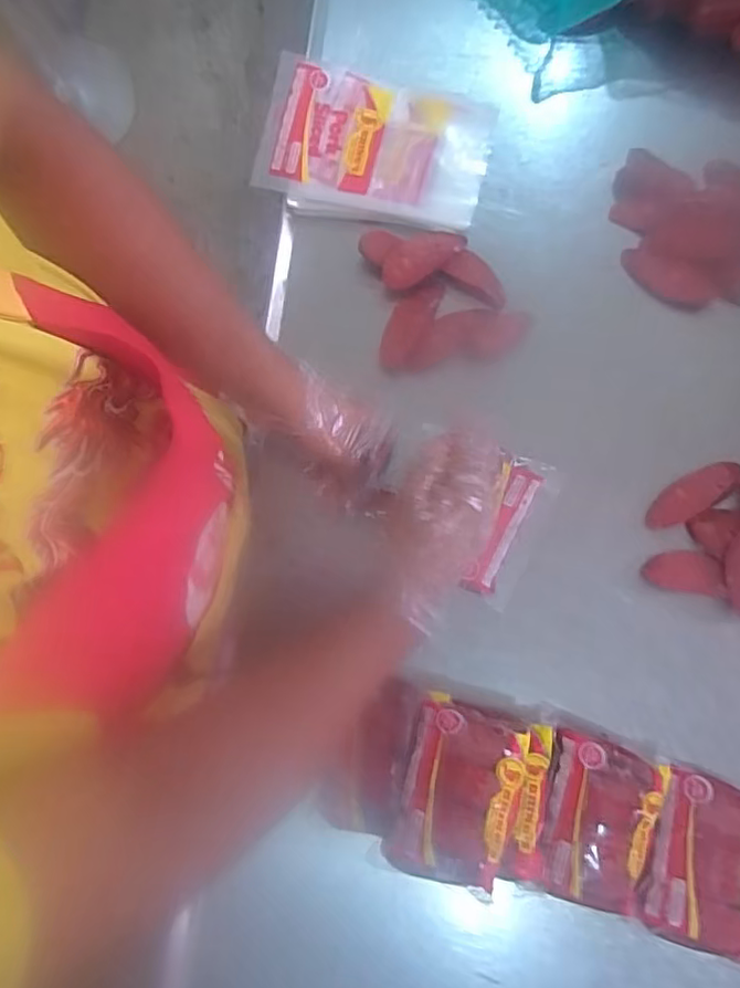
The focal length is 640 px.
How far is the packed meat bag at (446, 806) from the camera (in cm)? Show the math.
Edge pixels: (480, 710), (432, 880)
Real size ~ 14.5 cm
Apparent size = sqrt((480 - 432)**2 + (880 - 710)**2) = 177 px
Distance = focal length * real size / apparent size = 640 * 14.5 / 177 = 52.4 cm
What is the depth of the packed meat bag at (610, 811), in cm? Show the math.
Edge pixels: (613, 742), (573, 903)
Real size ~ 14.5 cm
Apparent size = sqrt((613 - 573)**2 + (903 - 742)**2) = 166 px
Distance = focal length * real size / apparent size = 640 * 14.5 / 166 = 55.9 cm
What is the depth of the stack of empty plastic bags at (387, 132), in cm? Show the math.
Edge pixels: (263, 125), (483, 182)
Real size ~ 24.6 cm
Apparent size = sqrt((483 - 263)**2 + (182 - 125)**2) = 227 px
Distance = focal length * real size / apparent size = 640 * 24.6 / 227 = 69.4 cm
